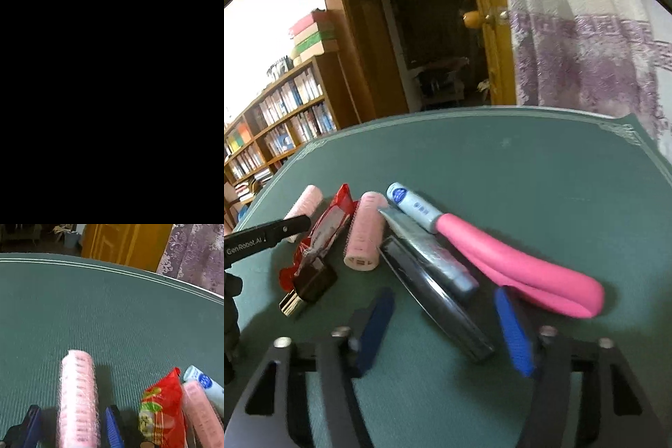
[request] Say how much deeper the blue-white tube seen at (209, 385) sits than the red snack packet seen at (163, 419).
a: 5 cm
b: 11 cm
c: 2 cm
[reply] a
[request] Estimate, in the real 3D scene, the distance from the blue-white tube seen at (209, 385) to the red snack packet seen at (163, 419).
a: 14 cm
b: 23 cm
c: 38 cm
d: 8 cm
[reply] d
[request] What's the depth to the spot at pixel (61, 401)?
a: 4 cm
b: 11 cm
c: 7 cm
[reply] b
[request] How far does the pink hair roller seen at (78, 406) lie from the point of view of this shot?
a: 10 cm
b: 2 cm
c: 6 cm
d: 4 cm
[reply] a
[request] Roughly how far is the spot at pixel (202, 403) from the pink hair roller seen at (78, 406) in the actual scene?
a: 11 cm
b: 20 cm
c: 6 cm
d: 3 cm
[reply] a
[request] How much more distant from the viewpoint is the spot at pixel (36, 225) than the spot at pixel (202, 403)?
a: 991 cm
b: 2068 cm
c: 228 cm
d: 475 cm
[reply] c
